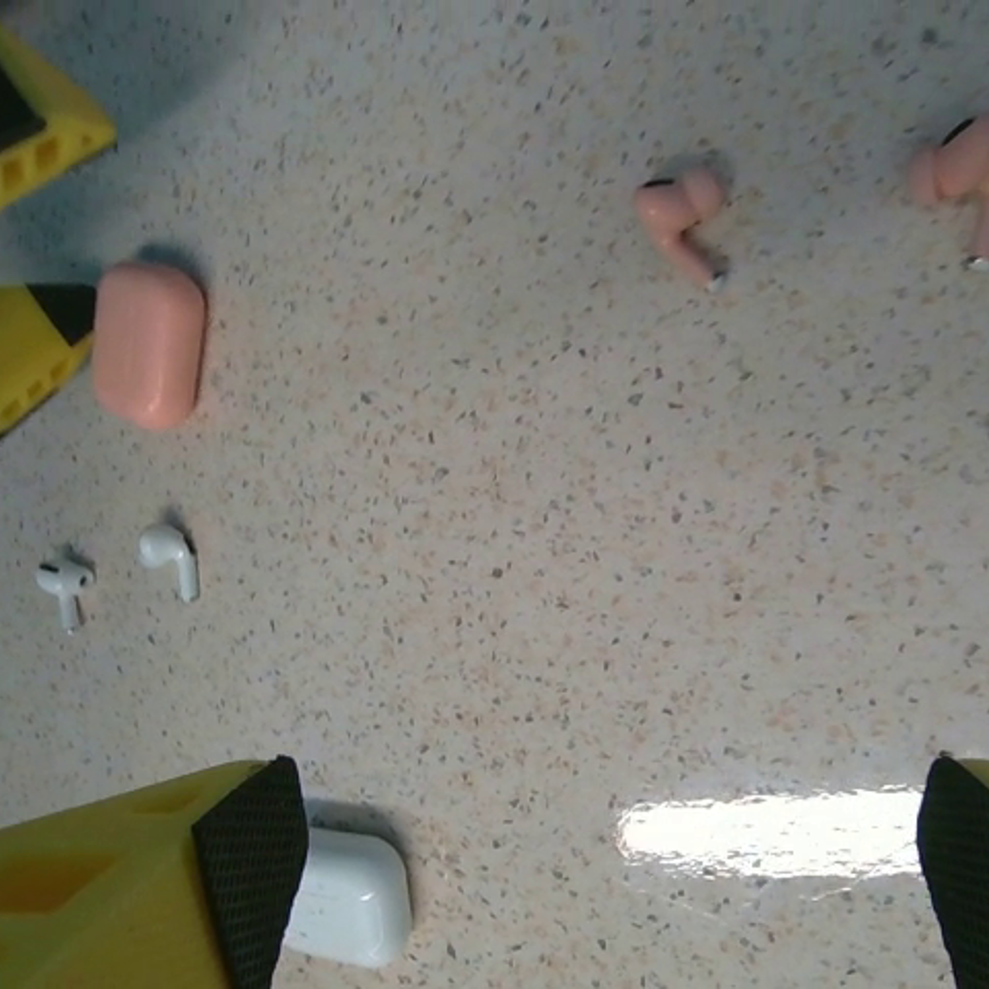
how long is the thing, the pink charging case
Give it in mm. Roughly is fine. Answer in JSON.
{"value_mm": 59}

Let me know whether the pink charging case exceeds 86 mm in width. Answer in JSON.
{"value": false}

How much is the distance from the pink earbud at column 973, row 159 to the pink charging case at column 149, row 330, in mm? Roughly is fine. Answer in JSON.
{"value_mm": 269}

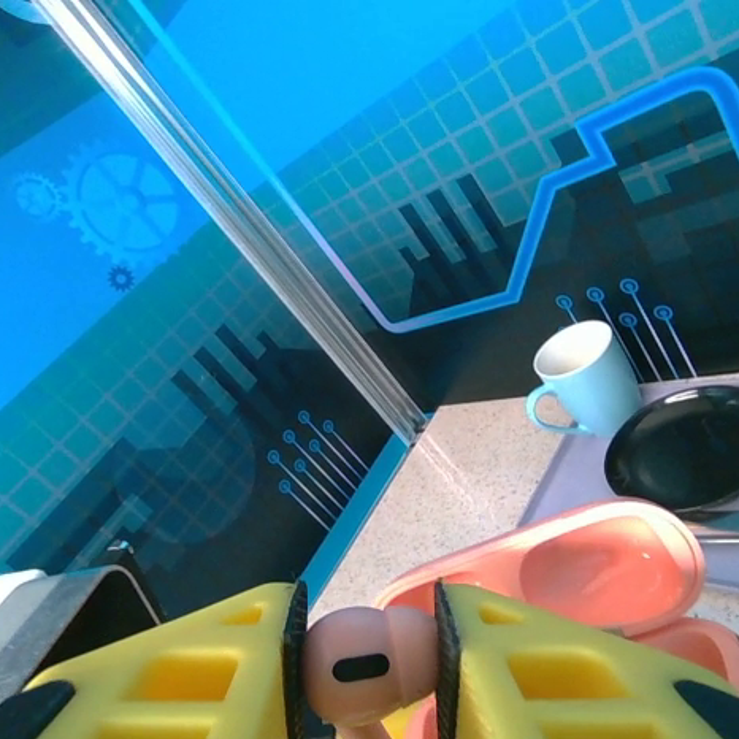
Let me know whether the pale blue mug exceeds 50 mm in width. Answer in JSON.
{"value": true}

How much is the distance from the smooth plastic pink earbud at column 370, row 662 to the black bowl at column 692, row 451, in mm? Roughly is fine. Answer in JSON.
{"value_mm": 560}

